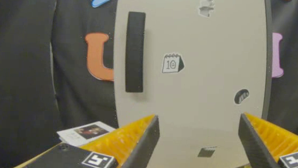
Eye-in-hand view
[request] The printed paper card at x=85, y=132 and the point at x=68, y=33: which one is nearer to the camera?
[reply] the printed paper card at x=85, y=132
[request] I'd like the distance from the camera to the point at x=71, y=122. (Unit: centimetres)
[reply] 109.1cm
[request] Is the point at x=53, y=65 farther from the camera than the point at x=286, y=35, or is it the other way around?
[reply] the point at x=53, y=65
